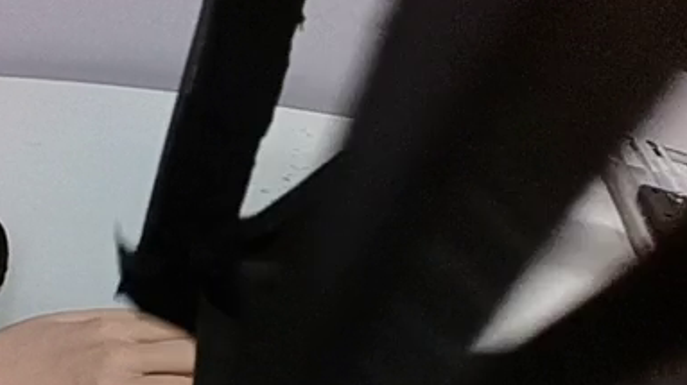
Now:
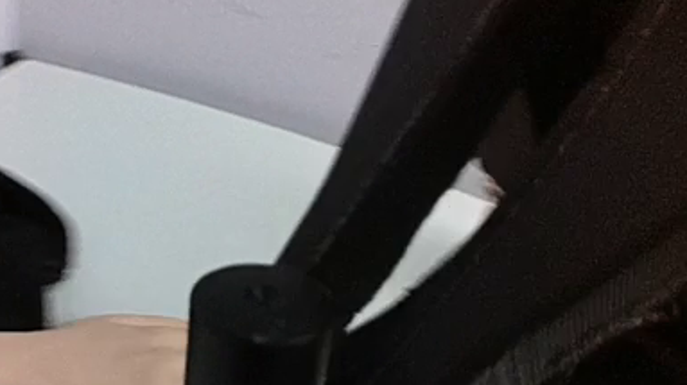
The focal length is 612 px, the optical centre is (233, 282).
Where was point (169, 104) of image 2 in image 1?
[111, 94]
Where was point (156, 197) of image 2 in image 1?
[100, 187]
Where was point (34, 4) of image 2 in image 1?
out of view
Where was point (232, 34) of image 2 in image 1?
[166, 10]
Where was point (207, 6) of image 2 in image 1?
out of view
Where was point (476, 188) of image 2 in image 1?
hidden
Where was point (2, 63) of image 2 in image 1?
out of view
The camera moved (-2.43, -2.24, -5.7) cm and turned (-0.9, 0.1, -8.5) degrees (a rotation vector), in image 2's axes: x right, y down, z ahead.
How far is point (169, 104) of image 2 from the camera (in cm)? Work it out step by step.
Same point in image 1: (111, 94)
Lens distortion: too large to triangulate
Estimated depth ≈ 64.1 cm
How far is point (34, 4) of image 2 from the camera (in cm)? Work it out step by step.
Same point in image 1: out of view, so can't triangulate
Estimated depth ≈ 68.7 cm
